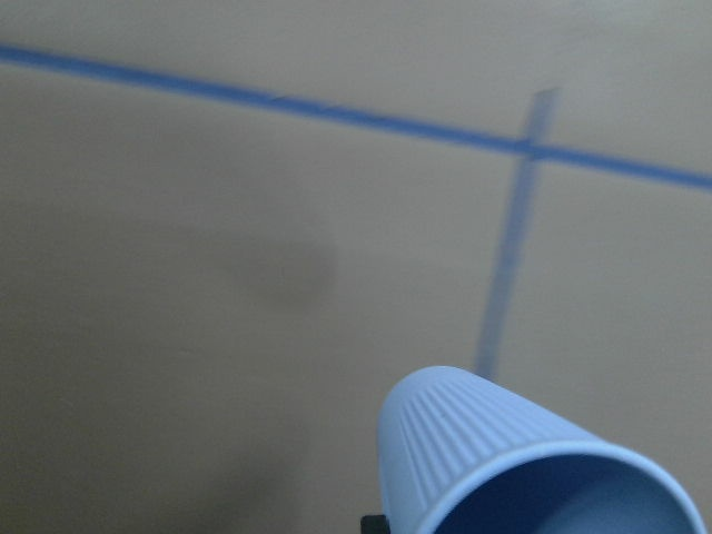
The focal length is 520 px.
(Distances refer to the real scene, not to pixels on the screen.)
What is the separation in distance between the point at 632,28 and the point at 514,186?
0.410ft

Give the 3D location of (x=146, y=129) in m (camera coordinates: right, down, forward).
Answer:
(-0.121, -0.081, 0.298)

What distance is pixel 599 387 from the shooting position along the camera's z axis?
34.7 cm

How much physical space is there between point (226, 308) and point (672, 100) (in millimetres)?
314

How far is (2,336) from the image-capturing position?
11.75 inches

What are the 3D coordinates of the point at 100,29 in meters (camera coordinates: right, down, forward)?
(-0.144, -0.135, 0.289)

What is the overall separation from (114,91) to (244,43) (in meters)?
0.079

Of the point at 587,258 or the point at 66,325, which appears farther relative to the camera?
the point at 587,258

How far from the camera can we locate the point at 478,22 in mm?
314

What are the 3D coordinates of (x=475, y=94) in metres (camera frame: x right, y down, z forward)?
(0.073, -0.108, 0.318)

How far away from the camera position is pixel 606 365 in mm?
346

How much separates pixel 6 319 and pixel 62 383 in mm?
48

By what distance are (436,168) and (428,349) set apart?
11.4cm

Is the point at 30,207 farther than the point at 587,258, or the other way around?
the point at 587,258

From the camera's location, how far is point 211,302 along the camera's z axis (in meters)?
0.311

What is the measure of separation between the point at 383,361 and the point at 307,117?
6.16 inches

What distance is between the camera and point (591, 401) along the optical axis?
13.68 inches

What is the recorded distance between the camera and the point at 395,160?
31.6 centimetres

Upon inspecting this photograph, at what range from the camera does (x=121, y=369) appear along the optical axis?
1.013 ft

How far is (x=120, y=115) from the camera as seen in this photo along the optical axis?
29.5 cm
